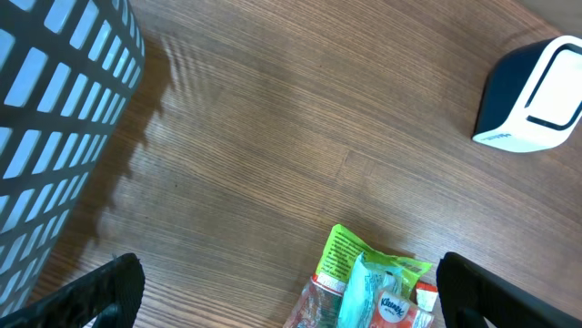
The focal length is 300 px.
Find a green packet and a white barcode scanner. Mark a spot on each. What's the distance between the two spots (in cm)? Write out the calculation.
Green packet: pixel (344, 245), depth ≈ 33.6 cm
White barcode scanner: pixel (530, 110), depth ≈ 32.7 cm
Difference in the image plane ≈ 25.8 cm
Depth difference = 33.6 − 32.7 = 0.9 cm
Straight-line distance = √(difference in the image plane² + depth difference²) = √(25.8² + 0.9²) = 25.8 cm
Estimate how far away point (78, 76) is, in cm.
18.2
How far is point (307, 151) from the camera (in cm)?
34.8
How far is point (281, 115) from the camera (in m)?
0.341
